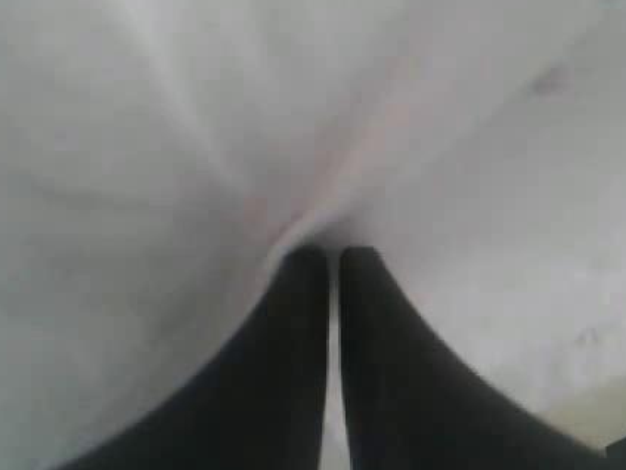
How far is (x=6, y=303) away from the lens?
0.12 metres

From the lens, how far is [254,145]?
116mm

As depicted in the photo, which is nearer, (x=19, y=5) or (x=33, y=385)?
(x=19, y=5)

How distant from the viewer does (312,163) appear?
124mm

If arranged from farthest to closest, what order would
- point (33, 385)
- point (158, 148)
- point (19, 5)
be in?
point (33, 385)
point (158, 148)
point (19, 5)

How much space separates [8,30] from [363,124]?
0.06m

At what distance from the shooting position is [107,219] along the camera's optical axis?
0.12m

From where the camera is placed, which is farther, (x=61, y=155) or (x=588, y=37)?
(x=588, y=37)

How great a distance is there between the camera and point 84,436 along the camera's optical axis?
5.74 inches

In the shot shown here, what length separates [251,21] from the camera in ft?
0.33

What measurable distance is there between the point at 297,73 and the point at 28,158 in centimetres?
4.0

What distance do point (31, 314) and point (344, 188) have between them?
56 mm

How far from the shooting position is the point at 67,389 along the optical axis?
0.446 feet

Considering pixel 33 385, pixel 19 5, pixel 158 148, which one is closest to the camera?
pixel 19 5

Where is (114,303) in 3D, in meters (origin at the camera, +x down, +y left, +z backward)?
(0.012, 0.034, -0.127)

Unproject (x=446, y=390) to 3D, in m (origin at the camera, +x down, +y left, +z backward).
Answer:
(0.017, -0.015, -0.081)

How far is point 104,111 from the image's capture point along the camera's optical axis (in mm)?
101

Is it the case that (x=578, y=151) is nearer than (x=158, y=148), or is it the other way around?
(x=158, y=148)

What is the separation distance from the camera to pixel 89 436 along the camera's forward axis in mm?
146

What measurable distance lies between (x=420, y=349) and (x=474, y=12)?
0.06m

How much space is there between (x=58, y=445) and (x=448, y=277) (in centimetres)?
8.4

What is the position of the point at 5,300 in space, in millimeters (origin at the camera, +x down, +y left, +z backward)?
(10, 48, -118)

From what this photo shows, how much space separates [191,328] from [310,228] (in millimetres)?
29
